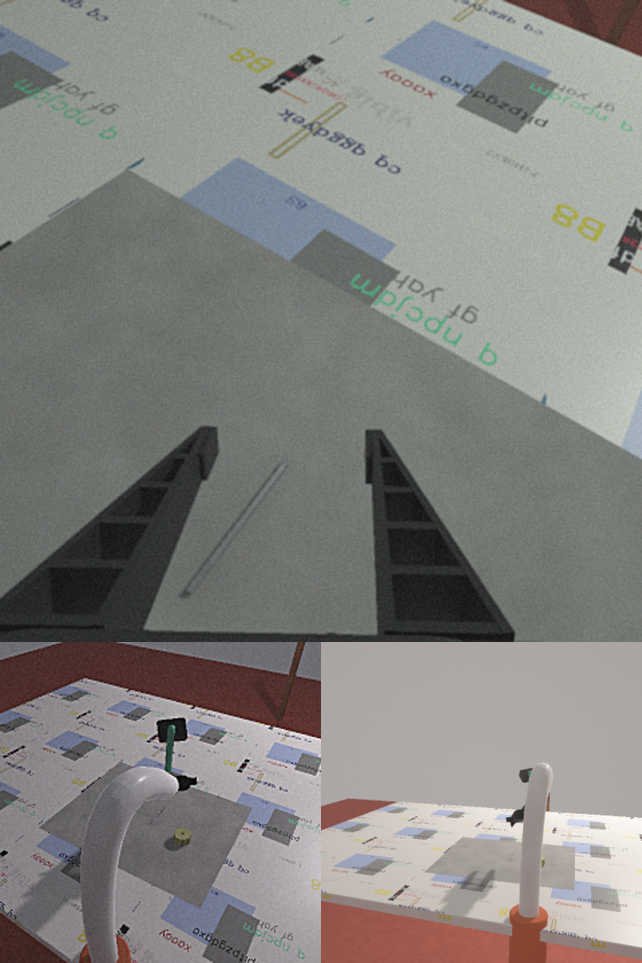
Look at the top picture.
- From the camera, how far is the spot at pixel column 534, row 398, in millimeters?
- Approx. 336 millimeters.
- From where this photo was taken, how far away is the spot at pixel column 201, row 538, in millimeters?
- Approx. 274 millimeters.
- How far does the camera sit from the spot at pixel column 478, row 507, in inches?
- Approx. 11.5 inches.
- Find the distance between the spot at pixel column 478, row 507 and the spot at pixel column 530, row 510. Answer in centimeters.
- Approx. 3.0 centimeters.
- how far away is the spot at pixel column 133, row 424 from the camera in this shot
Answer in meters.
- Approx. 0.307 meters.
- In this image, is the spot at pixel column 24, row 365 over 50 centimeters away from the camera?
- No.
